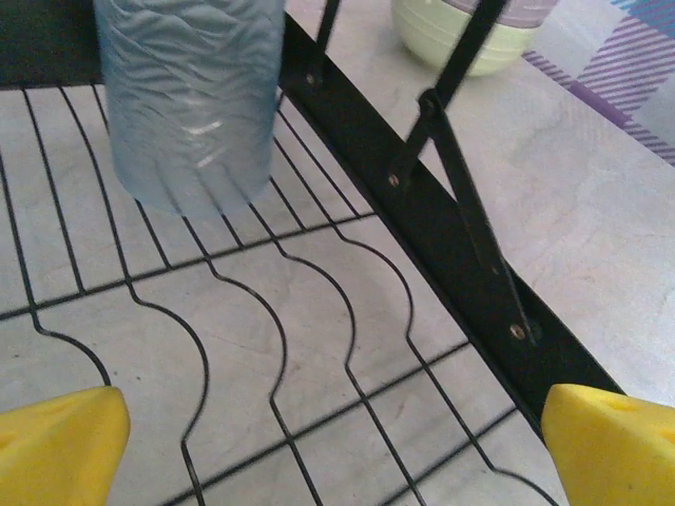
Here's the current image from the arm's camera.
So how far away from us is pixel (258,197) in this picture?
The depth is 260 millimeters.
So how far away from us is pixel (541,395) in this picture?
The depth is 169 millimeters.
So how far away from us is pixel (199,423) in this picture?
The depth is 173 millimeters.
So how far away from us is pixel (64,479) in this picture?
The depth is 73 millimeters.
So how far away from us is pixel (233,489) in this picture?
The depth is 162 millimeters.
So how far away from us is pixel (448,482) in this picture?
The depth is 184 millimeters.
